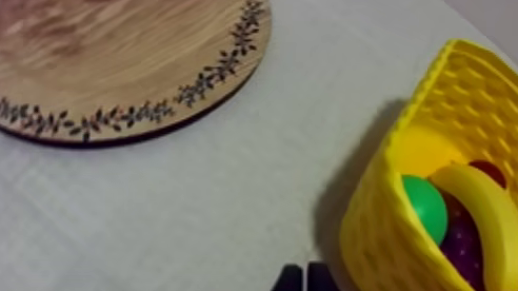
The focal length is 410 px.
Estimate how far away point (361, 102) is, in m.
0.37
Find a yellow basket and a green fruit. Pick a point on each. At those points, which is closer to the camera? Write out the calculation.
Yellow basket: at (475, 116), depth ≈ 35.8 cm
Green fruit: at (425, 199), depth ≈ 26.0 cm
Depths: 26.0 < 35.8
Closer: green fruit
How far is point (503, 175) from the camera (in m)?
0.35
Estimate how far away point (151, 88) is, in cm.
27.6
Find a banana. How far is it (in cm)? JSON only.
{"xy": [460, 179], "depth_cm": 29.6}
